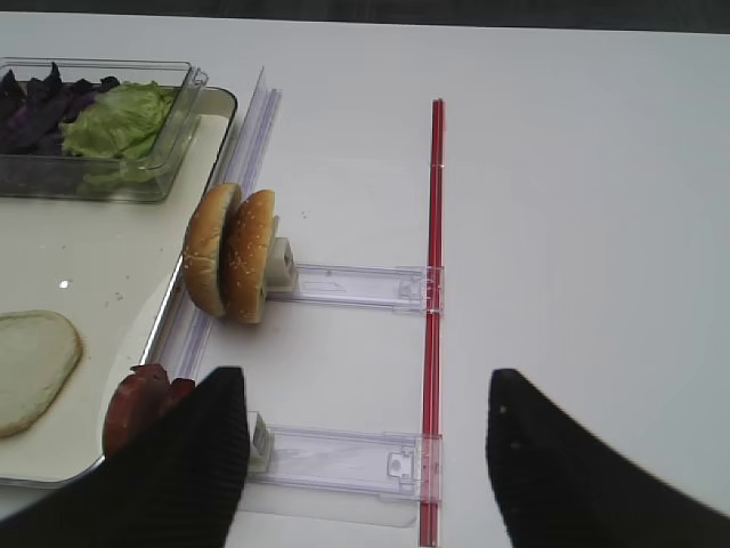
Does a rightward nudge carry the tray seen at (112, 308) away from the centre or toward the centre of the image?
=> Toward the centre
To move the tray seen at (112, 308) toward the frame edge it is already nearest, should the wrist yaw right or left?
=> Right
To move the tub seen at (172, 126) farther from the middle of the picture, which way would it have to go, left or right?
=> Left
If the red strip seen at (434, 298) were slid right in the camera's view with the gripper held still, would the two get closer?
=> No
